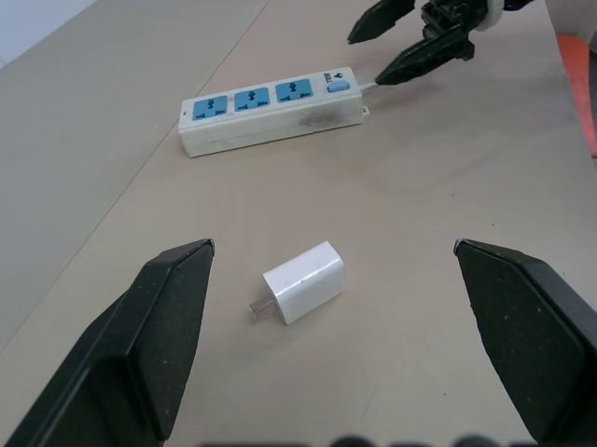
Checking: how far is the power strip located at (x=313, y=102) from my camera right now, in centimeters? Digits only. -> 33.4
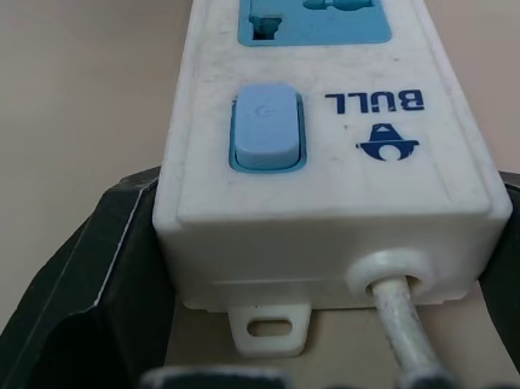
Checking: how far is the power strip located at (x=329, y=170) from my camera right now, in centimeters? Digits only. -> 7.6
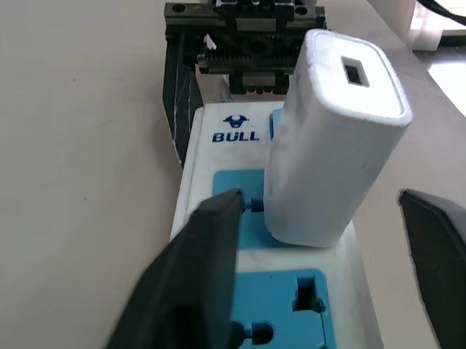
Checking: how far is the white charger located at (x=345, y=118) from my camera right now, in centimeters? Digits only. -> 7.5
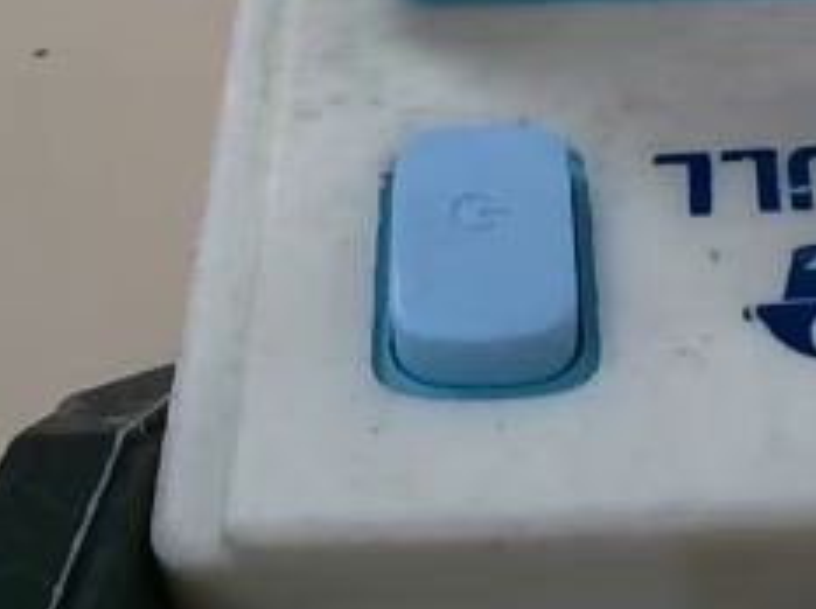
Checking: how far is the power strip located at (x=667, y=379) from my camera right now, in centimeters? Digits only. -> 7.6
